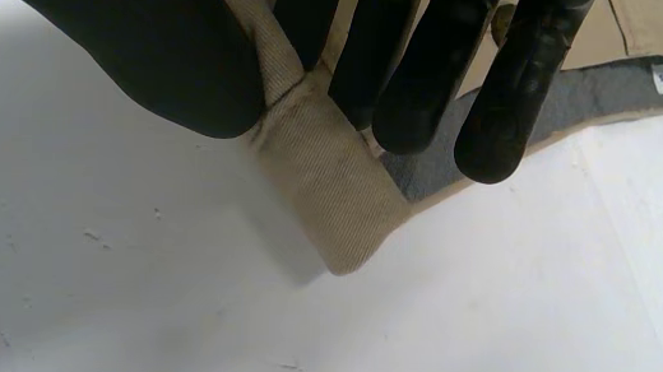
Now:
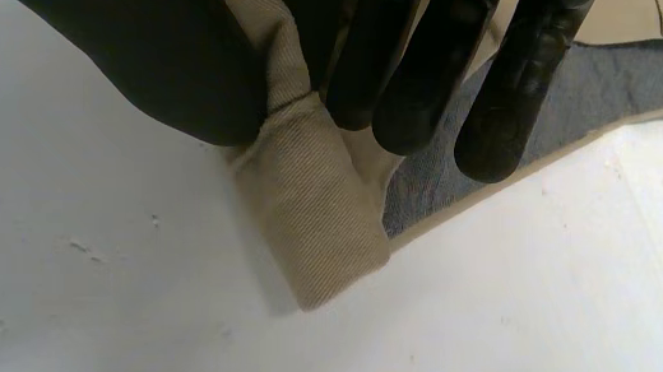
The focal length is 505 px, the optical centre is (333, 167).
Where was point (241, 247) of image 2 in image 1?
[235, 237]
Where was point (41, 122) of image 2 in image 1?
[61, 128]
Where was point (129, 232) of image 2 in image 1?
[137, 223]
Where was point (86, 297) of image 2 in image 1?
[100, 279]
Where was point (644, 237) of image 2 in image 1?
[608, 231]
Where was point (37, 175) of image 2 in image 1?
[58, 173]
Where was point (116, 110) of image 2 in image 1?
[125, 116]
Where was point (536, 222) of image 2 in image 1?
[504, 216]
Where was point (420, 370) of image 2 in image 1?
[395, 347]
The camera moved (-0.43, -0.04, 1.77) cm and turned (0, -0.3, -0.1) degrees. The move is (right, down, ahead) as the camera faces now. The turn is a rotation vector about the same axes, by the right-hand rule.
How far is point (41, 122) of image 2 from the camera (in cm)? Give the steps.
Match in image 1: (61, 128)
Lens distortion: small
Corrected for the turn = (61, 128) rotated by (0, 0.3, 0.1) degrees = (64, 128)
Parallax in x = 64 - 41 = 23 px
Pixels from centre = 64 - 333 = -269 px
Depth = (focal length * move right - pixels from centre * move ahead) / parallax = (505 * (-0.43) - (-269) * 1.77) / 23 = (-217.15 - (-476.13)) / 23 = 258.98 / 23 = 11.3 cm
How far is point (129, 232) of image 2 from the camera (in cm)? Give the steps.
Match in image 1: (137, 223)
Lens distortion: small
Corrected for the turn = (137, 223) rotated by (0, 0.3, 0.1) degrees = (140, 223)
Parallax in x = 140 - 129 = 11 px
Pixels from centre = 140 - 333 = -193 px
Depth = (focal length * move right - pixels from centre * move ahead) / parallax = (505 * (-0.43) - (-193) * 1.77) / 11 = (-217.15 - (-341.61)) / 11 = 124.46 / 11 = 11.3 cm
